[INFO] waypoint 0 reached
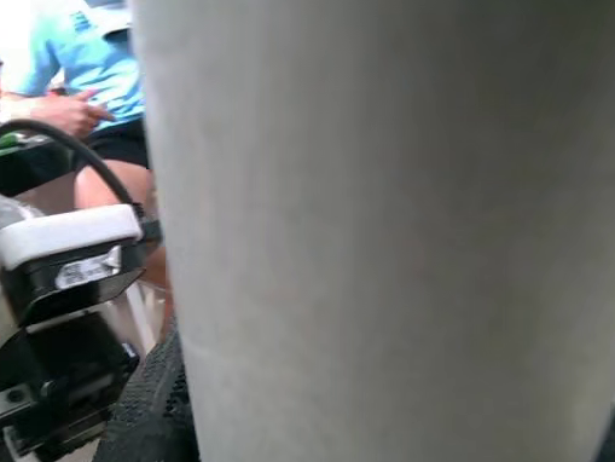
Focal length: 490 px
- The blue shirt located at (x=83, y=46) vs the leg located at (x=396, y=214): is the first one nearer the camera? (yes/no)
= no
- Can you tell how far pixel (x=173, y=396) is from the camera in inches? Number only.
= 2.6
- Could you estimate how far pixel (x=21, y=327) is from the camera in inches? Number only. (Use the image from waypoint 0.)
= 7.8
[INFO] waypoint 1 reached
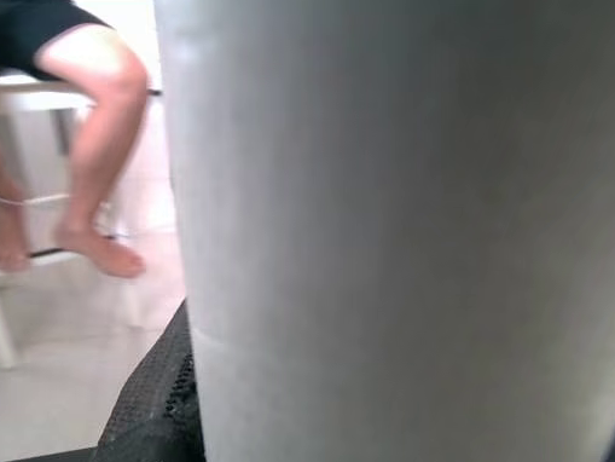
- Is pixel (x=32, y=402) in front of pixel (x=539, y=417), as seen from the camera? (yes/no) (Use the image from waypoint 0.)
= no
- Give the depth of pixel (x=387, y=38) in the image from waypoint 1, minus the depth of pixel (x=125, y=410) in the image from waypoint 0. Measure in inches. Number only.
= -0.9
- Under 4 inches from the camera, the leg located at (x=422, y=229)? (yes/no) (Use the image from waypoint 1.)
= yes
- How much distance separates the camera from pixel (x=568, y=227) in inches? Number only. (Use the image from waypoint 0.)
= 1.8
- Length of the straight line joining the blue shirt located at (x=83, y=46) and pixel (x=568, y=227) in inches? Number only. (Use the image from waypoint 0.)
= 44.0
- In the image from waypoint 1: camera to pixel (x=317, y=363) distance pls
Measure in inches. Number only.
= 2.2
